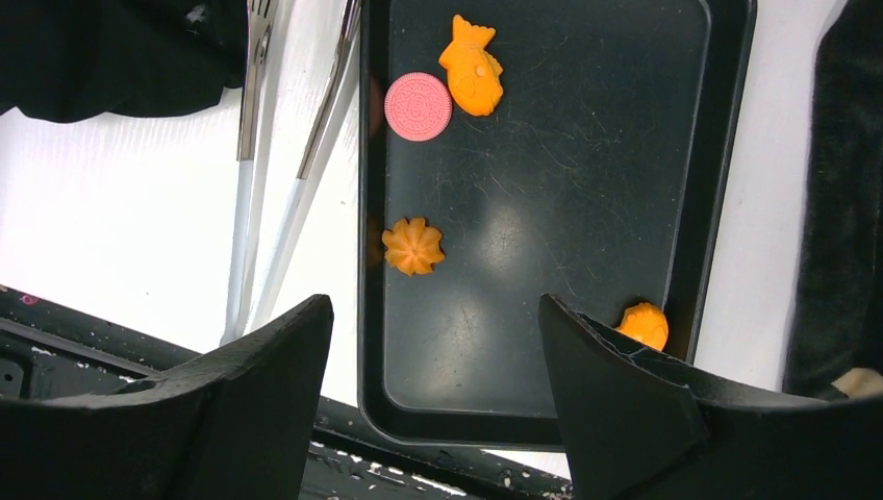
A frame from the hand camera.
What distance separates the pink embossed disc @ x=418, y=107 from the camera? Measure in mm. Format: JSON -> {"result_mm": 302}
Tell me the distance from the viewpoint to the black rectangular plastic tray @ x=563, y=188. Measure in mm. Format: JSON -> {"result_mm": 318}
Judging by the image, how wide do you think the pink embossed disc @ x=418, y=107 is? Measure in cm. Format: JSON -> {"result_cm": 4.5}
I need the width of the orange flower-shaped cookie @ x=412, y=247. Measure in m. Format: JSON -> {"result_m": 0.039}
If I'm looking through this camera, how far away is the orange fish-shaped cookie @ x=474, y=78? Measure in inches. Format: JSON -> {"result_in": 11.3}
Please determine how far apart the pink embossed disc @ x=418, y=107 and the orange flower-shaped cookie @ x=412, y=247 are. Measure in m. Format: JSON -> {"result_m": 0.095}
